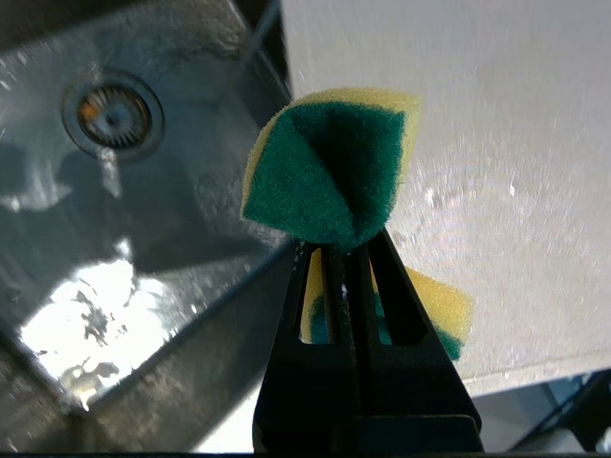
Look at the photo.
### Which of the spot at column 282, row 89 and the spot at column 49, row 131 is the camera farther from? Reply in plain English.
The more distant is the spot at column 282, row 89.

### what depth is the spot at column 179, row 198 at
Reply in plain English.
The spot at column 179, row 198 sits about 54.9 centimetres away.

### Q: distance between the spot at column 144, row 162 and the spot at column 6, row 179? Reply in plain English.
~15.1 centimetres

